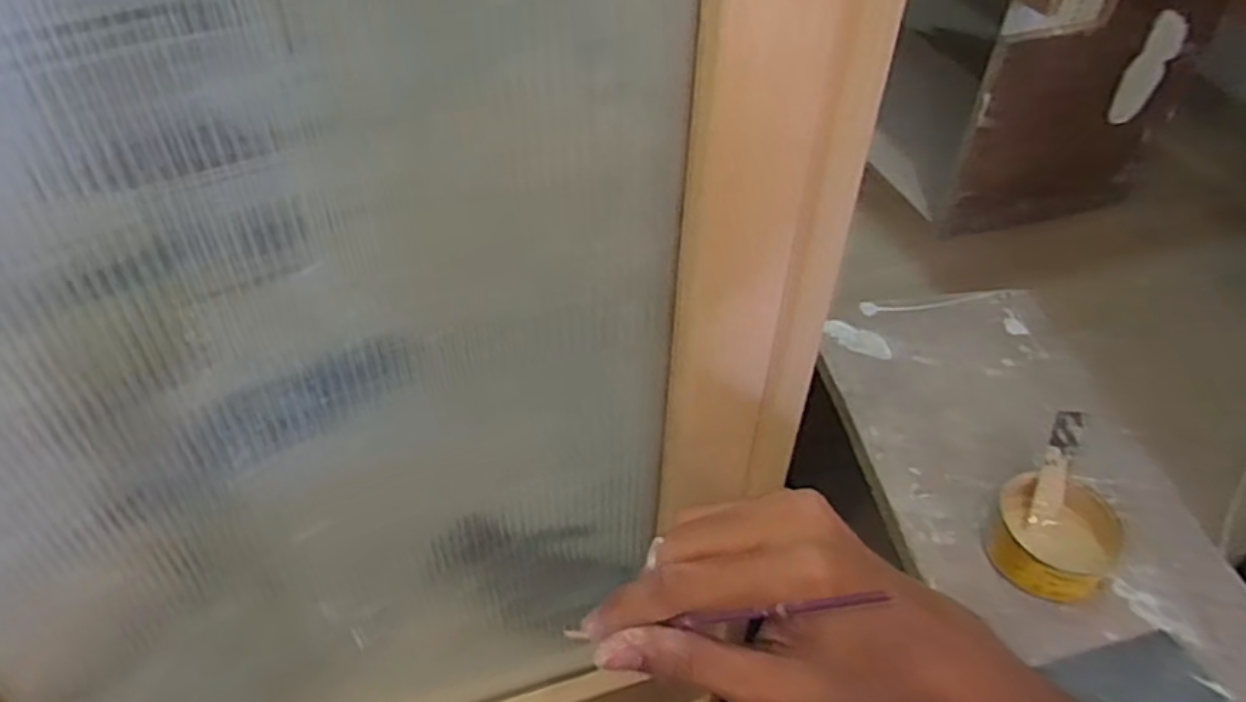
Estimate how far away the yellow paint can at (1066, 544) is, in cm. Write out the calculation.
Edges: (985, 537), (1124, 537)
Physical size ≈ 10.5 cm
Apparent size = 1124 - 985 = 139 px
Focal length ≈ 840 px
Depth = focal length × physical size / apparent size = 840 × 10.5 / 139 = 63.5 cm
